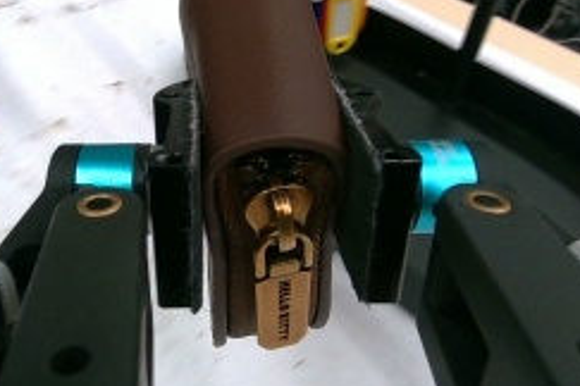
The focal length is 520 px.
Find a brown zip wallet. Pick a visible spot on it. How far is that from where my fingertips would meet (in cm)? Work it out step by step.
Where the fingertips would meet: at (262, 182), depth ≈ 11.2 cm
Brown zip wallet: at (273, 153), depth ≈ 9.7 cm
Forward = object depth - fingertip depth = 9.7 - 11.2 = -1.5 cm
Right of the fingertips ≈ 0.1 cm
Down from the fingertips ≈ -0.6 cm
Straight-line distance = √(forward² + right² + down²) = √((-1.5)² + 0.1² + (-0.6)²) = 1.6 cm
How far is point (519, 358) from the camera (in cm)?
5.4
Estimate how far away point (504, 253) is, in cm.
6.4
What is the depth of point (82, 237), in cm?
6.6
